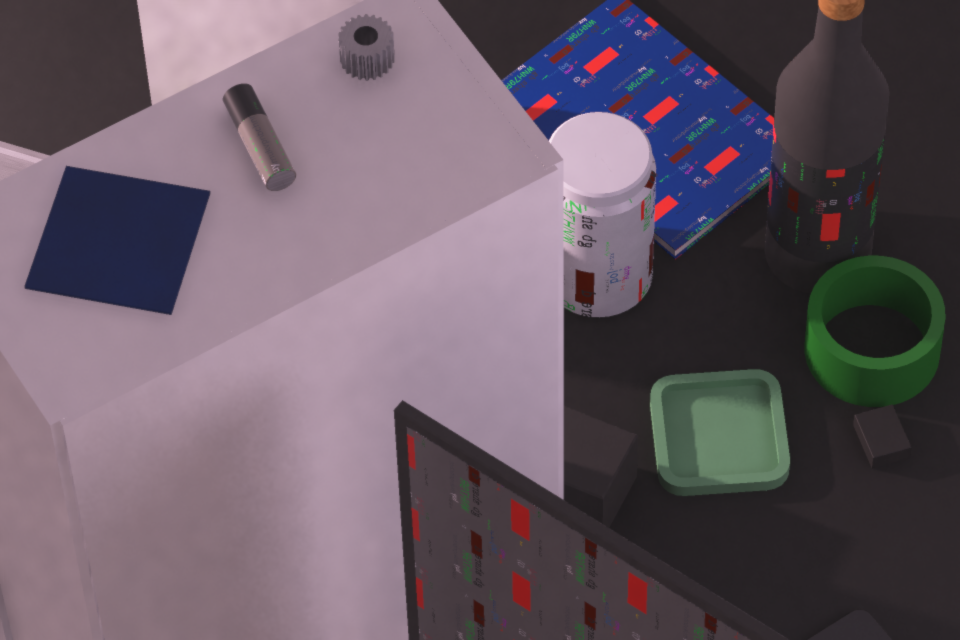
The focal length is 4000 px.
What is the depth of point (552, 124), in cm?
289.9
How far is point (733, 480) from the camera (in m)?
2.730
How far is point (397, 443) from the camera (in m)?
2.224
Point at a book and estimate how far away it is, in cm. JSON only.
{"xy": [669, 105], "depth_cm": 290.7}
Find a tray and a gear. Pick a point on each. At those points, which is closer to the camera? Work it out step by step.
Tray: at (719, 432), depth ≈ 276.2 cm
Gear: at (366, 47), depth ≈ 223.5 cm
Depths: 223.5 < 276.2
Answer: gear
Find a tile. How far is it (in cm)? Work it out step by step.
Position in the image: (118, 240)
Edge pixels: (45, 226), (190, 252)
Size in the image = √((190 − 45)² + (252 − 226)²) = 147 px
Physical size ≈ 8.2 cm
Depth = focal length × physical size / size in the image = 4000 × 8.2 / 147 = 223.1 cm
